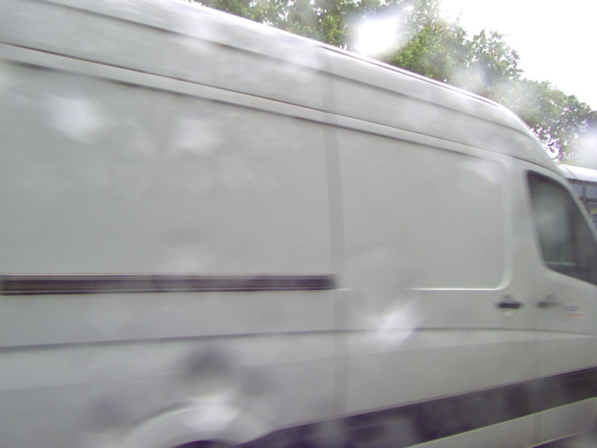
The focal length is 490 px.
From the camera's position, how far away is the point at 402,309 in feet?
8.34

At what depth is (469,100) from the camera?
10.1 ft

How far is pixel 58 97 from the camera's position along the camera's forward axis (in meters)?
1.74

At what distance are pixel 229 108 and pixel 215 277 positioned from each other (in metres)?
0.69

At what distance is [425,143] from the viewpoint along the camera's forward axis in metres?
2.82

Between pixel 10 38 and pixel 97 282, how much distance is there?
0.84m

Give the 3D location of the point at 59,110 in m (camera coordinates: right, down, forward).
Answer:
(-0.85, -0.38, 1.72)

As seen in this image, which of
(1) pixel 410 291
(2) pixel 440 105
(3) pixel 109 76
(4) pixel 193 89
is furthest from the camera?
(2) pixel 440 105

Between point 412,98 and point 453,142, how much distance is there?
0.37 metres

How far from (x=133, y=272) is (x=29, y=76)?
2.44 ft

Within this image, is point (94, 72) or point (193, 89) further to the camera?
point (193, 89)

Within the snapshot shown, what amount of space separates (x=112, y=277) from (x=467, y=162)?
2141 mm

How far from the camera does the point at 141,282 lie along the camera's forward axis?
1789mm

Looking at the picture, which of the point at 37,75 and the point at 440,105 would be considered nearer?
the point at 37,75

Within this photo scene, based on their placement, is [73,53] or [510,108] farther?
[510,108]

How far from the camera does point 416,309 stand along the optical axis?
2.59 meters

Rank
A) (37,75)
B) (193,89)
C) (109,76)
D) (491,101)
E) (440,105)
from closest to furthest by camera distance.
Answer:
(37,75)
(109,76)
(193,89)
(440,105)
(491,101)

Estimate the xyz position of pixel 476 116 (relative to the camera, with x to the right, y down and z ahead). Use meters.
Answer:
(1.09, -0.63, 3.11)

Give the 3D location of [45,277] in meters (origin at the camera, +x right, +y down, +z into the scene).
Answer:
(-0.84, 0.17, 1.59)

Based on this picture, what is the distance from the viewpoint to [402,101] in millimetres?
2776

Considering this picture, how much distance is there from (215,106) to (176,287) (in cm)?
74

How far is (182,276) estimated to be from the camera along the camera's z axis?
74.2 inches

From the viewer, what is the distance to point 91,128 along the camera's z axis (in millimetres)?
1790
